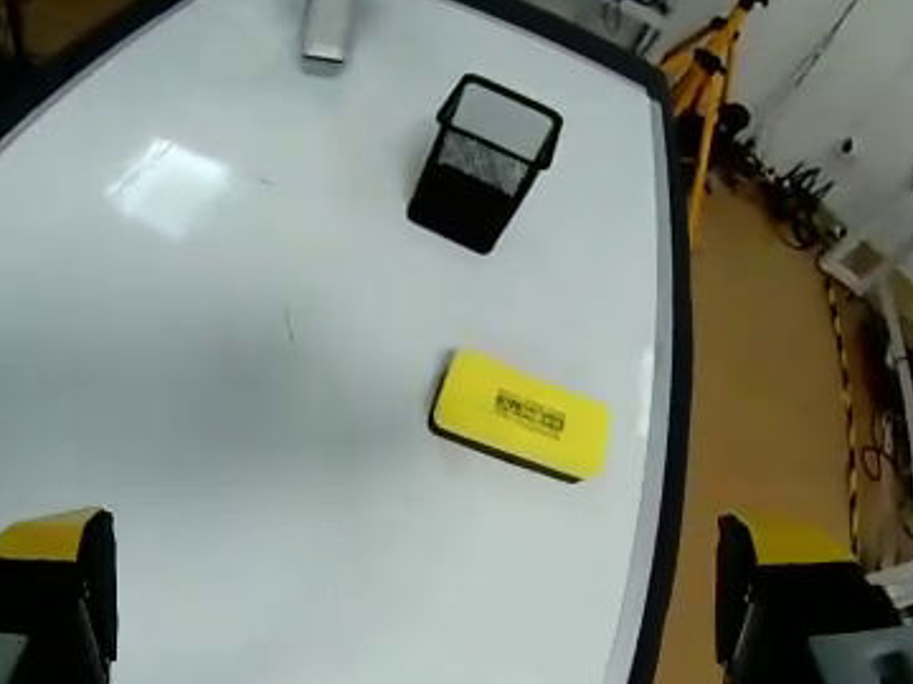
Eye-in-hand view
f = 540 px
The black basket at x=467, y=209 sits 383 millimetres from the camera.
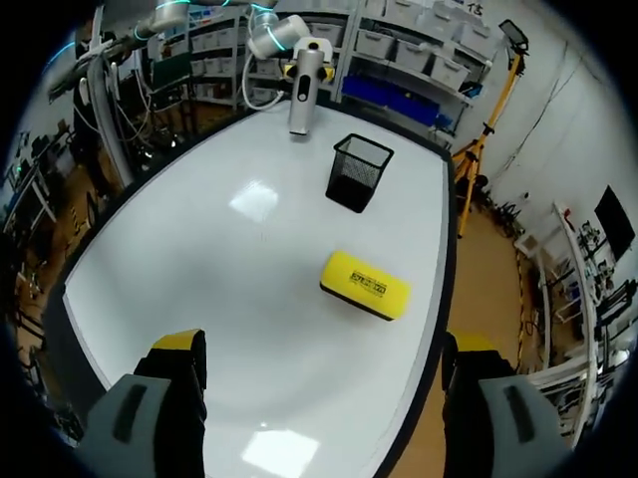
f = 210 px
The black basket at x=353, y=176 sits 302 millimetres from the camera.
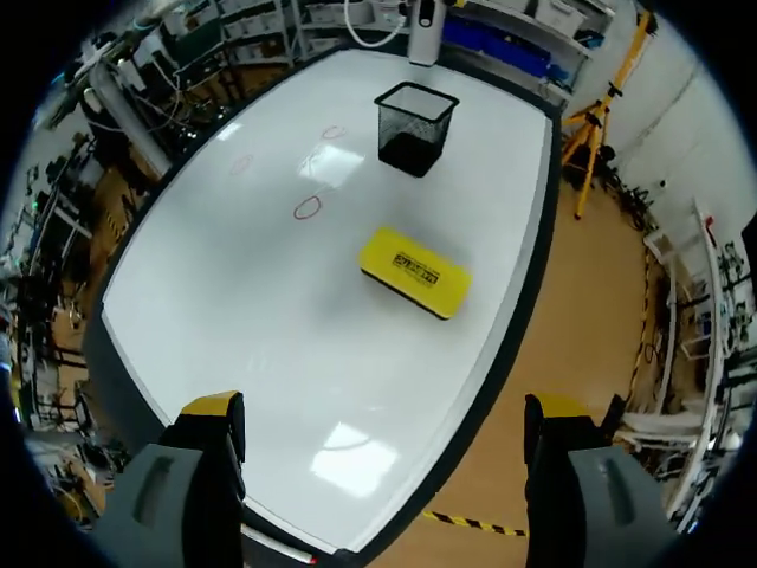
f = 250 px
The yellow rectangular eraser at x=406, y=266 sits 239 millimetres from the camera.
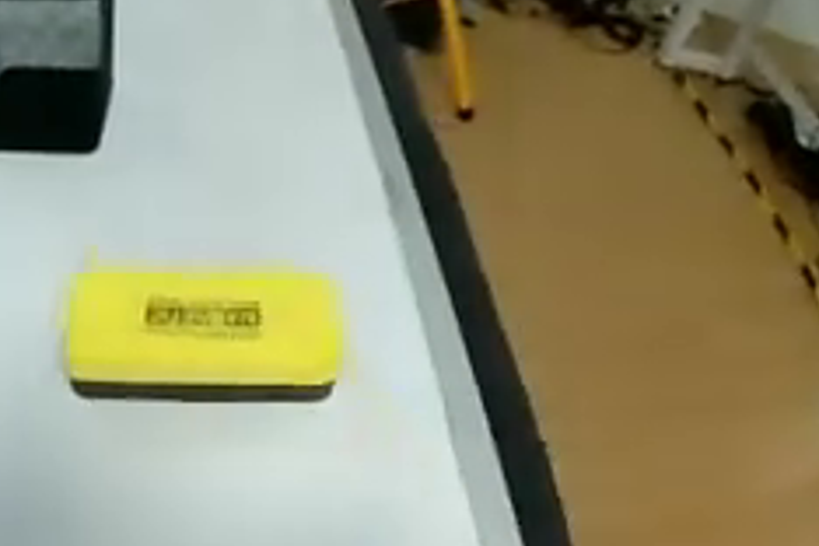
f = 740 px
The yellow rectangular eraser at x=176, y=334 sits 276 millimetres from the camera.
